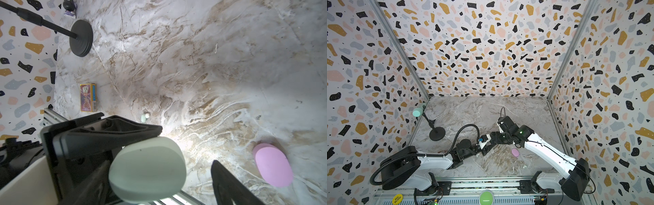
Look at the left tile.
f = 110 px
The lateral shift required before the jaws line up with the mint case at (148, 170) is 8 millimeters left.
